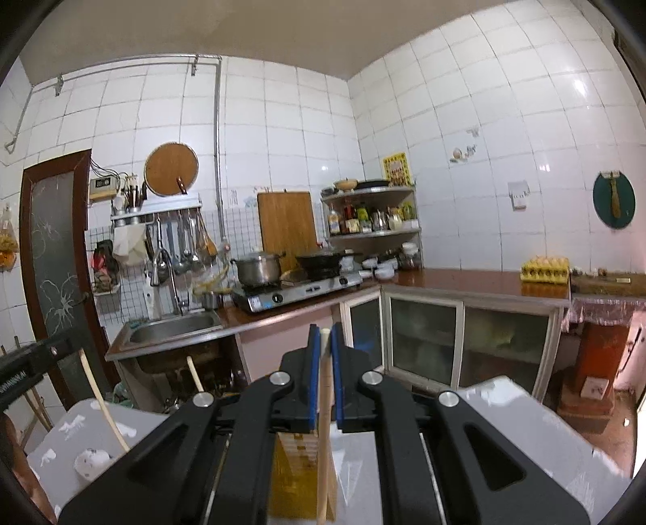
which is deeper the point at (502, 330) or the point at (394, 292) The point at (394, 292).
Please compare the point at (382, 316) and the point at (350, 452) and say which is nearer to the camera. The point at (350, 452).
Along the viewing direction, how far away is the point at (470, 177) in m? About 1.42 m.
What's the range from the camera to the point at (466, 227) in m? About 1.53 m.
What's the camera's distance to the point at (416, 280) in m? About 1.49 m.
